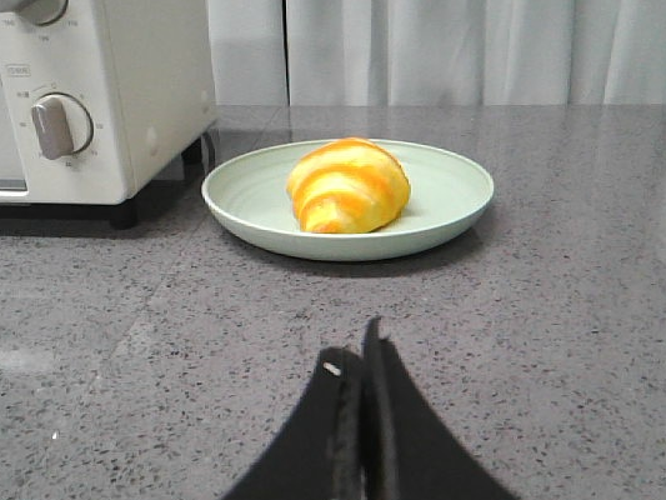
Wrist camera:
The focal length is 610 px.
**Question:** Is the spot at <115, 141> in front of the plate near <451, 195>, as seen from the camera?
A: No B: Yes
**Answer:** B: Yes

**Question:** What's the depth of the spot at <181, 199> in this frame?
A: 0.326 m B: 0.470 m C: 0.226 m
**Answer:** B: 0.470 m

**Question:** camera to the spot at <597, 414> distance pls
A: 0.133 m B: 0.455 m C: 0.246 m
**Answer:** C: 0.246 m

